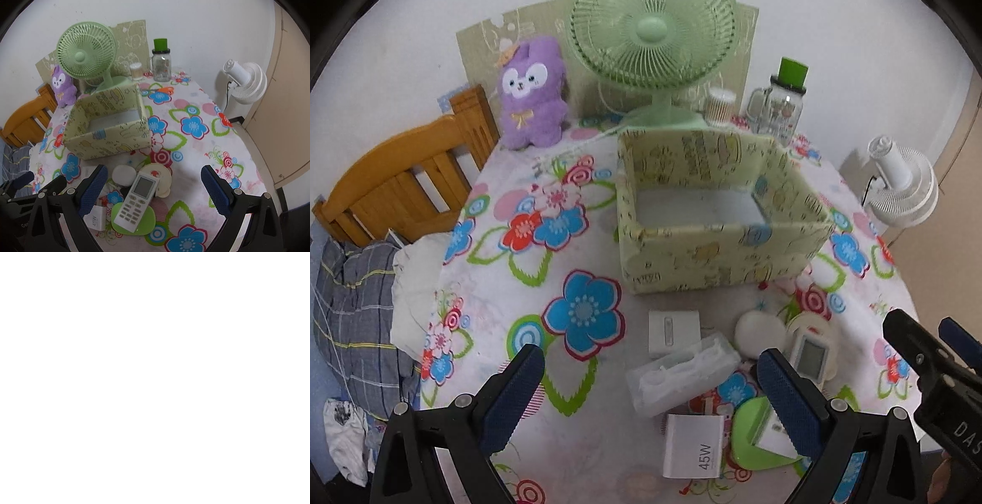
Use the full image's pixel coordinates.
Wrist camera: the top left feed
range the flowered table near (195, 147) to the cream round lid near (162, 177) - 11.3 cm
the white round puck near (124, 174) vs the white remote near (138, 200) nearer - The white remote
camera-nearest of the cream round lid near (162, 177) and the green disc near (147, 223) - The green disc
